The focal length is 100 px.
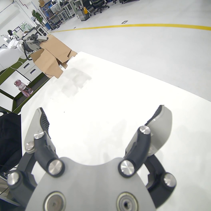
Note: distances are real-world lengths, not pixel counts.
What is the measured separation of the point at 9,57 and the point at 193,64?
5.059 ft

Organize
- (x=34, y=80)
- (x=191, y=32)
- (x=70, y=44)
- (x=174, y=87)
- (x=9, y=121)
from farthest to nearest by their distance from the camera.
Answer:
(x=70, y=44), (x=191, y=32), (x=34, y=80), (x=9, y=121), (x=174, y=87)

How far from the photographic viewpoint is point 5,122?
1.630ft

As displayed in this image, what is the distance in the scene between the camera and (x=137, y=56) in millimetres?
1323

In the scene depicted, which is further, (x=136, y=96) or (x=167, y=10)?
(x=167, y=10)

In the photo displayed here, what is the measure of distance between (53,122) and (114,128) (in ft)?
0.936

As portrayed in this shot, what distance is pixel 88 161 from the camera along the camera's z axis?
0.278 metres

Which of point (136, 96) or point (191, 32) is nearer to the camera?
point (136, 96)

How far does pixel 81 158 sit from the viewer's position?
0.951 feet

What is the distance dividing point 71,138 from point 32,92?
0.910 m

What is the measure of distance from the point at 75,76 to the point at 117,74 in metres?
0.242

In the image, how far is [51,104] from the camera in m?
0.474

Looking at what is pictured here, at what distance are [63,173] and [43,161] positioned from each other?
0.019 m

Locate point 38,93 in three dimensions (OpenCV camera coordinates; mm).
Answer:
(-447, -78, 584)

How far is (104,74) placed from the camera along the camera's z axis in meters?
0.435

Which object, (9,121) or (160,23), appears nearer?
(9,121)

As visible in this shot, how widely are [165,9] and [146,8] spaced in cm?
51.5

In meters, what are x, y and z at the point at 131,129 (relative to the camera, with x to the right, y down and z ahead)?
(0.074, 0.066, 0.277)

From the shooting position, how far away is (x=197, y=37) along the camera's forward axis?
1109 millimetres

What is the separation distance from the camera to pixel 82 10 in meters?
2.749

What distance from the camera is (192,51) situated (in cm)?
105.0

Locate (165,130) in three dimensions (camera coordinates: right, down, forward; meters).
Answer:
(0.049, 0.020, 0.081)

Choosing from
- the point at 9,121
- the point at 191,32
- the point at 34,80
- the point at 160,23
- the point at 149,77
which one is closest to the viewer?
the point at 149,77
